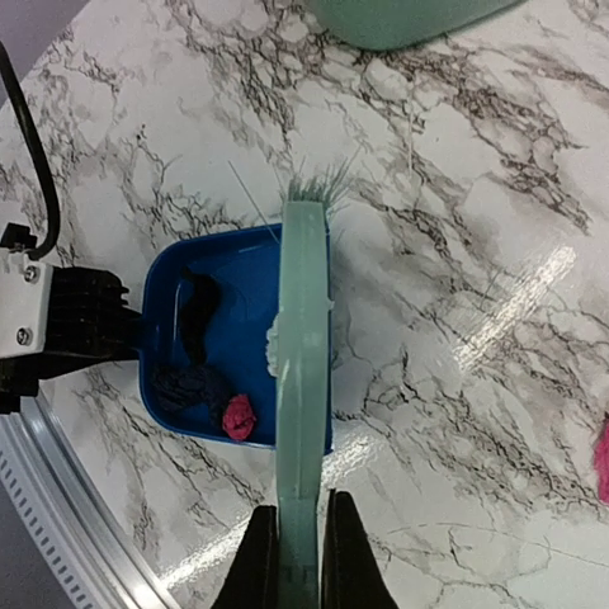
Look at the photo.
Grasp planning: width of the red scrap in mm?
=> About 18 millimetres, judging by the image.
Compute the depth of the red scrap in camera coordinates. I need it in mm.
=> About 231 millimetres from the camera.
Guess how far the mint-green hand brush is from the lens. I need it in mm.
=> The depth is 82 millimetres.
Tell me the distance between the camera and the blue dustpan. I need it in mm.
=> Looks like 260 millimetres.
